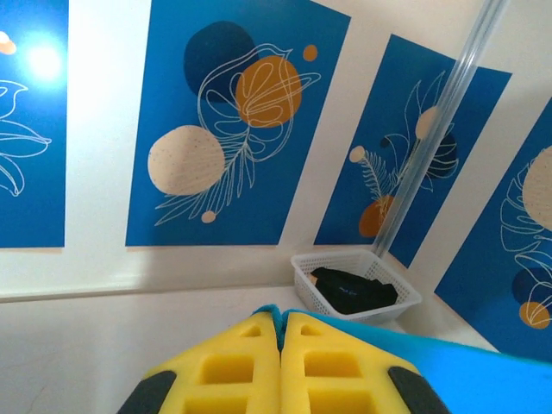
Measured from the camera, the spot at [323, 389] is 6 cm away.
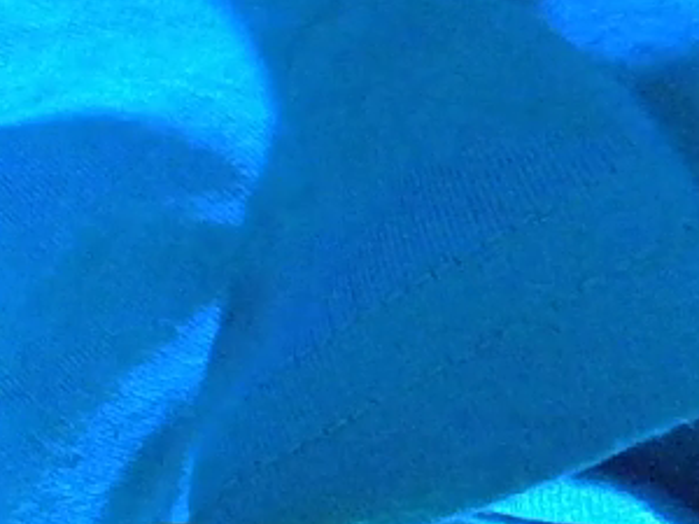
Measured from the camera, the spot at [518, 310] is 8 cm away.
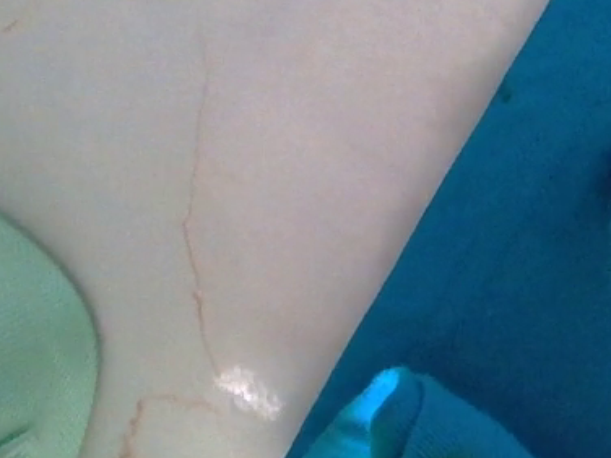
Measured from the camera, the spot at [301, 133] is 14 cm away.
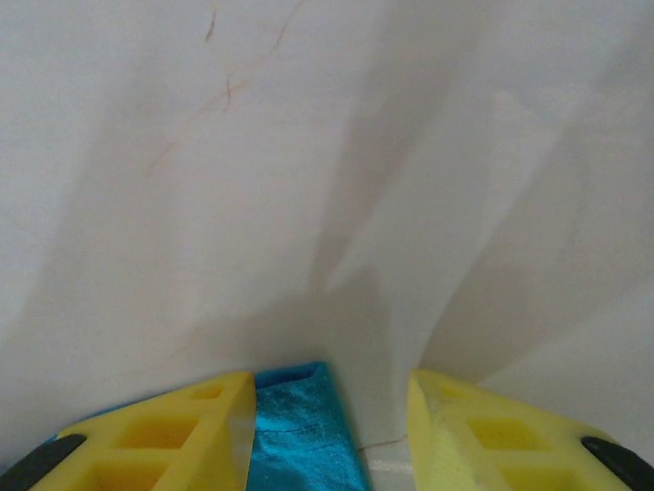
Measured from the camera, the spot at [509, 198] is 8 cm away.
